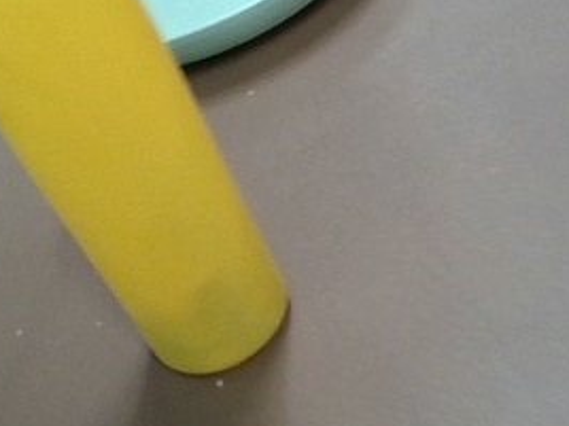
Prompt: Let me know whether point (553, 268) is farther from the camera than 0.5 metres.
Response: No

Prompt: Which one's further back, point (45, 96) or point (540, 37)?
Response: Point (540, 37)

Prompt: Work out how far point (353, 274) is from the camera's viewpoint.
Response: Approx. 0.260 metres

